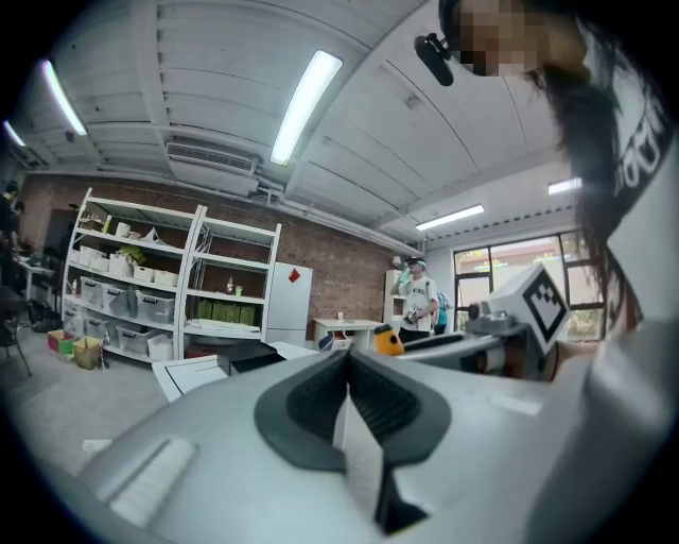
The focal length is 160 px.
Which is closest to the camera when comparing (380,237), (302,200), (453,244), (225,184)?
(225,184)

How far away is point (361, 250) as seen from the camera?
11.763 feet

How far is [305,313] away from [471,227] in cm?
411.3

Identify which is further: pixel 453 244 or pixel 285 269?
pixel 453 244

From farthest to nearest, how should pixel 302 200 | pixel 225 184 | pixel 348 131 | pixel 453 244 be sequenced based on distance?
pixel 453 244
pixel 302 200
pixel 225 184
pixel 348 131

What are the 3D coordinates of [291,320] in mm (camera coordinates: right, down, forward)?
(-695, 628, 2001)

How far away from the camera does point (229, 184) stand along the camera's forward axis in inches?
75.09

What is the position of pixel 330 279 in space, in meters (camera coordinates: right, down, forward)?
(-0.267, 0.145, 3.100)

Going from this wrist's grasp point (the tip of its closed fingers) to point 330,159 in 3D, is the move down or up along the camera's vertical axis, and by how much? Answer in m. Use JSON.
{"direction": "up", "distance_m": 1.578}

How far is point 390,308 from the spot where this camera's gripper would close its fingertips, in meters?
3.72

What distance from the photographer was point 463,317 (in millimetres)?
3600

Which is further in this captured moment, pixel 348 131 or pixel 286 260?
pixel 286 260

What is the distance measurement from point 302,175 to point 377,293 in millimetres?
2886

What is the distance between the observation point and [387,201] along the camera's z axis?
8.993 feet

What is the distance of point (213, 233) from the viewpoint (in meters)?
2.00

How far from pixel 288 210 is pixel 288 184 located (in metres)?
0.47

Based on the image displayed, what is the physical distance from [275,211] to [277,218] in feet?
0.42

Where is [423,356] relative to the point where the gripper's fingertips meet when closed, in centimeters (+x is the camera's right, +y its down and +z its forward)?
(6.0, 1.9, 1.1)

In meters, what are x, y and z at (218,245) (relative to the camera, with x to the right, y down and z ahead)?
(-1.919, -0.405, 2.058)

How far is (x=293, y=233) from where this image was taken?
109.02 inches

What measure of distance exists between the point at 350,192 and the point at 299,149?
3.685 ft

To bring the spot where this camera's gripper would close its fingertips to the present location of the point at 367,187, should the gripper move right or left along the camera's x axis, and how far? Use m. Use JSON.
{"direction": "right", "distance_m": 0.374}

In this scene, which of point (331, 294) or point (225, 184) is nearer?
point (225, 184)

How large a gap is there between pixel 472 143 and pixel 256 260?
3.38m

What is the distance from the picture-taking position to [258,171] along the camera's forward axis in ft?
6.69

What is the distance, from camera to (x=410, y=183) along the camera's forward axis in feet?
7.17

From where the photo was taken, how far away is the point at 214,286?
1981 millimetres
